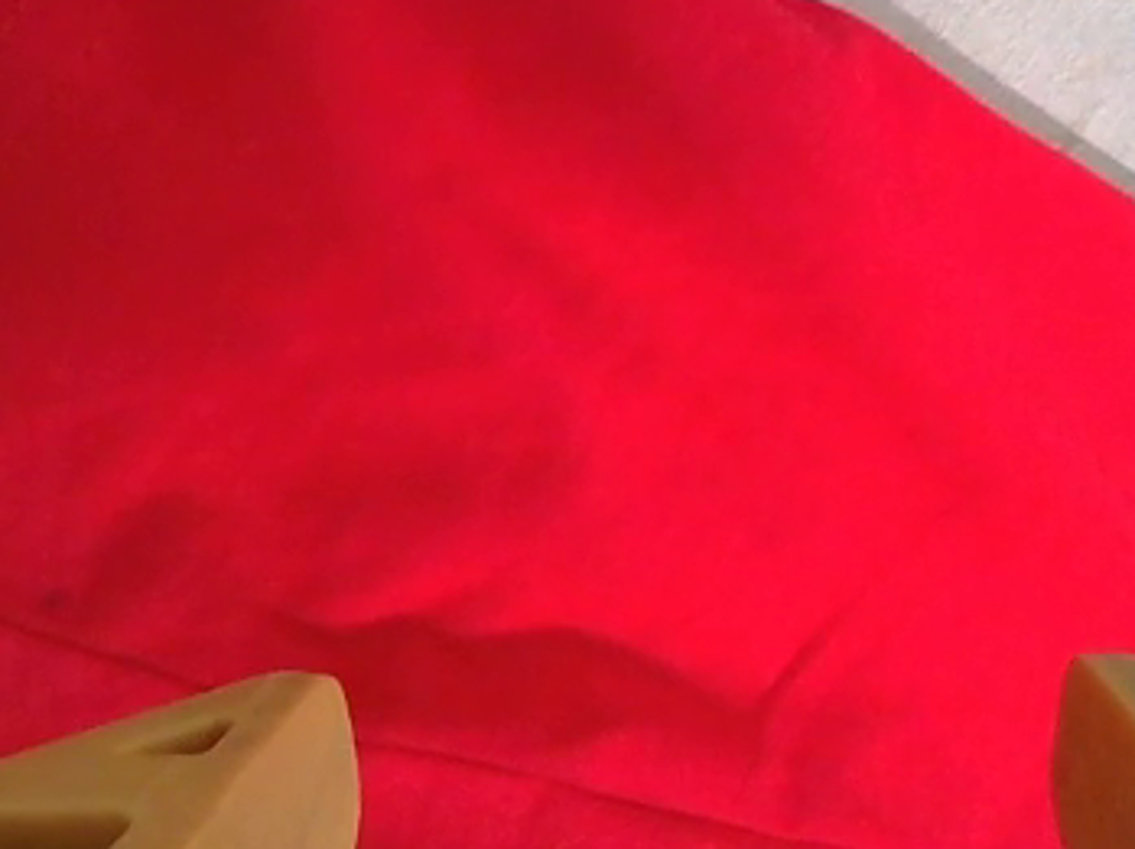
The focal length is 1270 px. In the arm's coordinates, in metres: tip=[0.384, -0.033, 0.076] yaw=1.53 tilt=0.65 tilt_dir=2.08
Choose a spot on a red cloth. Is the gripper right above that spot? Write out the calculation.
Red cloth: at (252, 222)
Where the gripper would land: (427, 513)
Gap right in the image ≈ -0.017 m
Gap up in the image ≈ 0.033 m
Image right, in the arm's axes = (cos(yaw), sin(yaw)) = (cos(1.53), sin(1.53)) = (0.041, 0.999)
Image up, in the arm's axes = (-sin(yaw), cos(yaw)) = (-0.999, 0.041)
Move = gap right * image right + gap up * image up = -0.017 * (0.041, 0.999) + 0.033 * (-0.999, 0.041) = (-0.034, -0.016) m
Goal = tip + move = (0.384, -0.033) + (-0.034, -0.016) = (0.350, -0.049) m
Distance to move = sqrt((-0.034)^2 + (-0.016)^2) = 0.038 m
Lined up (within 0.02 m)? 0.038 >= 0.02, so no
